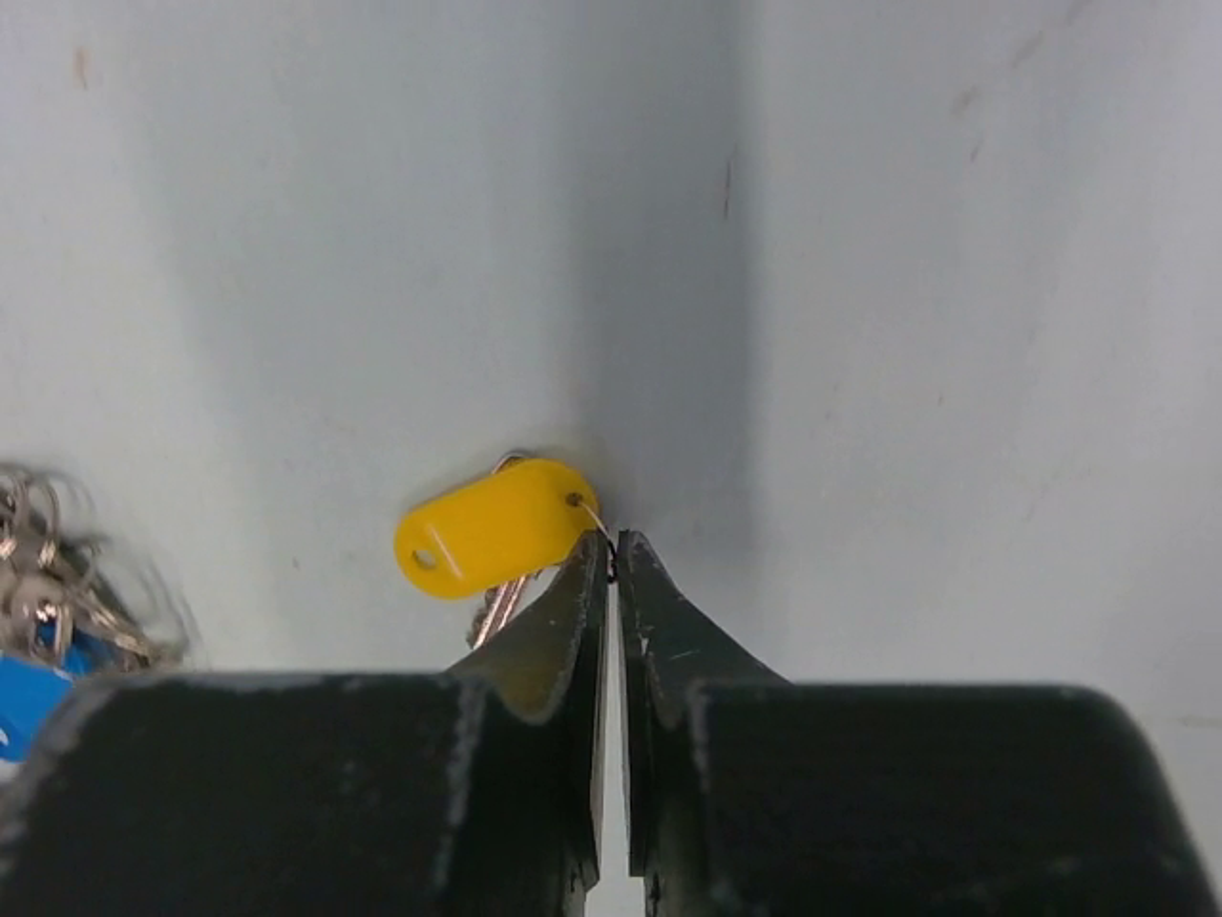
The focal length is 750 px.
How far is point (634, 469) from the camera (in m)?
0.16
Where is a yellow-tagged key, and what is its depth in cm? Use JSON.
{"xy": [510, 524], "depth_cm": 15.6}
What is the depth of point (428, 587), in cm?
16.3
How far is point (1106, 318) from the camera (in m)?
0.13
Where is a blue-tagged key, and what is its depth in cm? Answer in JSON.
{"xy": [31, 688], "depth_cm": 19.3}
